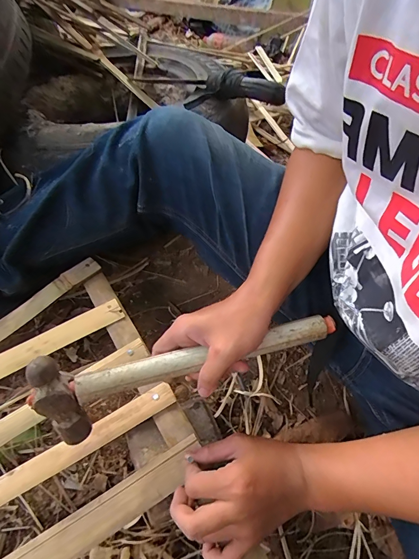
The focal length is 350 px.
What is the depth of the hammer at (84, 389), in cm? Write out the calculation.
Opposite edges: (25, 376), (334, 331)
Actual size across the view ≈ 30.5 cm
Size in the image = √((334 − 25)² + (376 − 331)²) = 312 px
Distance from the camera = focal length × actual size ÷ size in the image = 350 × 30.5 ÷ 312 = 34.2 cm
